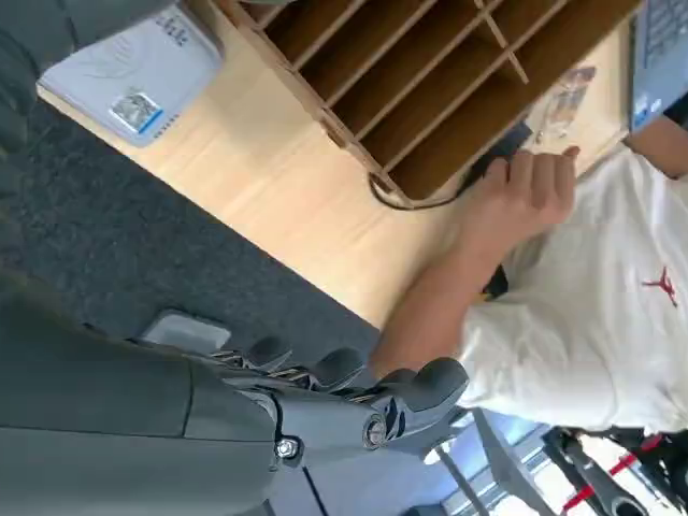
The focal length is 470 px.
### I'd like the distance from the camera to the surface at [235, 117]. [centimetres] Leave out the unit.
34.4

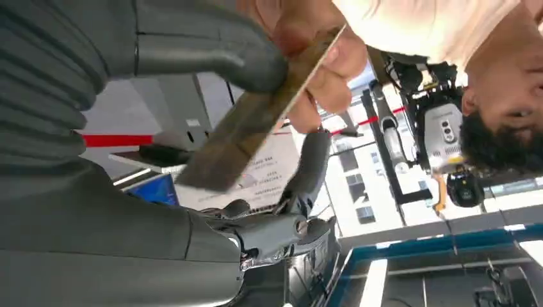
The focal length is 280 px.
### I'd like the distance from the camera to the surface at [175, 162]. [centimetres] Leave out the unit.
98.1

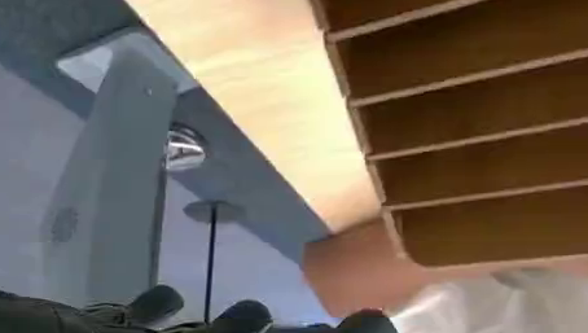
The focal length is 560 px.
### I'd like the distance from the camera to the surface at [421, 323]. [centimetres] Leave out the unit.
62.9

